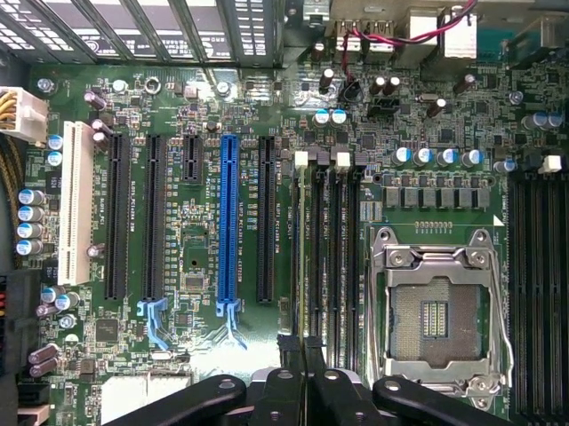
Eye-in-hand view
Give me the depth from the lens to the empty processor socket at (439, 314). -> roughly 7.7 inches
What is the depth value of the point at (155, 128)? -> roughly 7.8 inches
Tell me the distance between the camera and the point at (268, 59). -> roughly 7.6 inches
